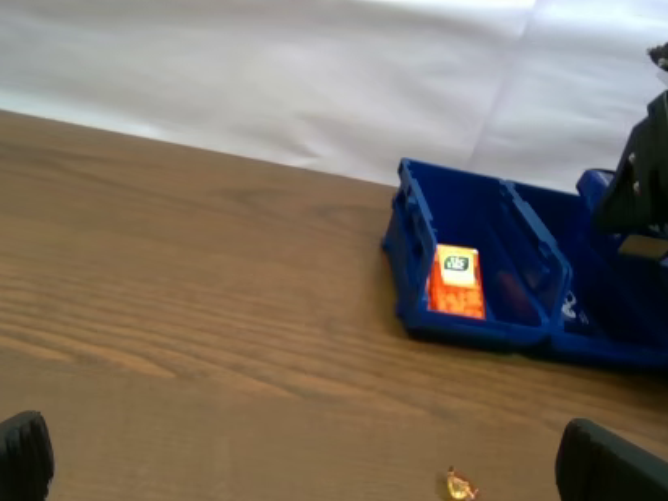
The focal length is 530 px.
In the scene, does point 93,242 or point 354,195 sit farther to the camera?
point 354,195

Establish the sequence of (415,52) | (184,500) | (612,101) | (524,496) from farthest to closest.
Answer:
(612,101) → (415,52) → (524,496) → (184,500)

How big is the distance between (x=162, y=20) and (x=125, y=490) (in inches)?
17.68

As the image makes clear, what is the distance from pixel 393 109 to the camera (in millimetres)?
571

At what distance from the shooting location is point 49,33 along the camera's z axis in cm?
52.5

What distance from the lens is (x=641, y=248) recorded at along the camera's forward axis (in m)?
0.401

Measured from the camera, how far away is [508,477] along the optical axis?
1.021 feet

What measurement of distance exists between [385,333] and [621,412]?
0.174 meters

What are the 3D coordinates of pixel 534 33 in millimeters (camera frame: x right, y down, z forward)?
(197, -215, 537)

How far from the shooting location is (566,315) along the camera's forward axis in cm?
45.7

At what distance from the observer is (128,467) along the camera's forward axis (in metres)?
0.256

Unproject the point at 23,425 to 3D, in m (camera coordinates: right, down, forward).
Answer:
(-0.055, 0.031, 0.088)

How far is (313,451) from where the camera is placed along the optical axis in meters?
0.292

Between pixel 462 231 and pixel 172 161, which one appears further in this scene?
pixel 172 161

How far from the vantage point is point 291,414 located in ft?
1.020

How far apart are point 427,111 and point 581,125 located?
0.556 feet

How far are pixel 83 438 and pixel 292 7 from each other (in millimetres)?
430

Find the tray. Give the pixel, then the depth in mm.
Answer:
[483, 328], 382 mm
